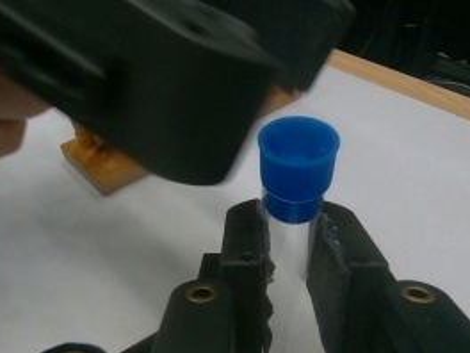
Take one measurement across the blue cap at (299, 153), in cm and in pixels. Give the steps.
Actual size ≈ 2.1 cm
Edges: (299, 116), (299, 221)
Size in the image = 221 - 116 = 105 px
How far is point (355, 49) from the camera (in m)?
1.470
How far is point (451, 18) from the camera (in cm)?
180.2
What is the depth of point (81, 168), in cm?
30.8
